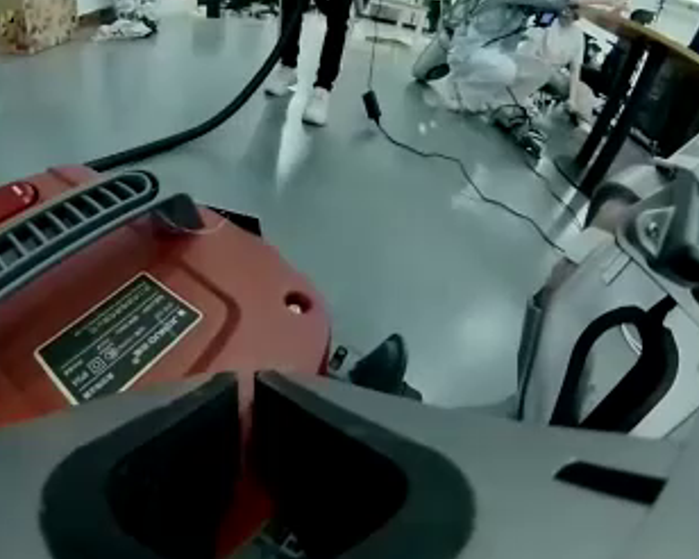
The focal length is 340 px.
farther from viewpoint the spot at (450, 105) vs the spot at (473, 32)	The spot at (450, 105)
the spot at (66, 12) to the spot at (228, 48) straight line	1.27 metres
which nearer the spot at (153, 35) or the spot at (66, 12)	The spot at (66, 12)
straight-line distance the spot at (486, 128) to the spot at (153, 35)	2.46 metres
